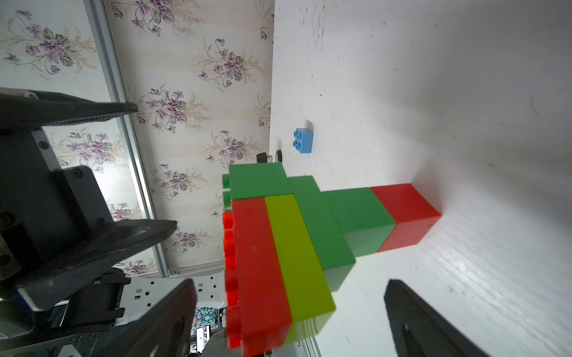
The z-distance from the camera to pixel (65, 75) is 49.8 centimeters.
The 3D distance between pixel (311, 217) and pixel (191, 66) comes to 61.3 centimeters.
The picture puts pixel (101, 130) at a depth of 56.1 centimeters.
